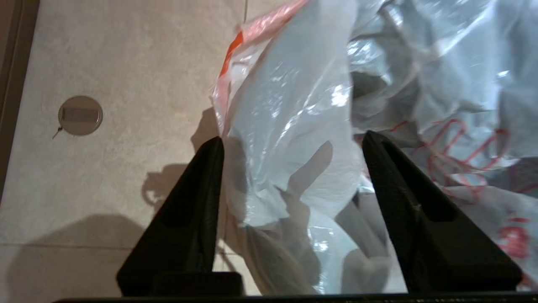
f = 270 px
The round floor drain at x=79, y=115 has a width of 60 mm.
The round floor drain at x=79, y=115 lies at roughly 397 mm from the camera.
